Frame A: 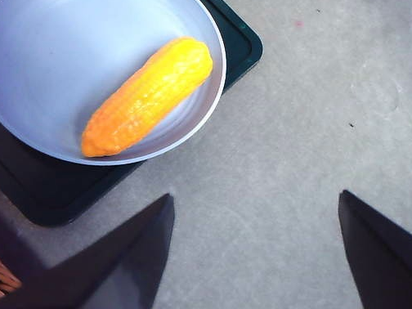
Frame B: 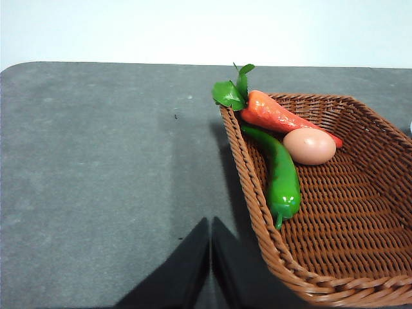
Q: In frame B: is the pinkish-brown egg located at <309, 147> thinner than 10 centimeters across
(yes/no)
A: yes
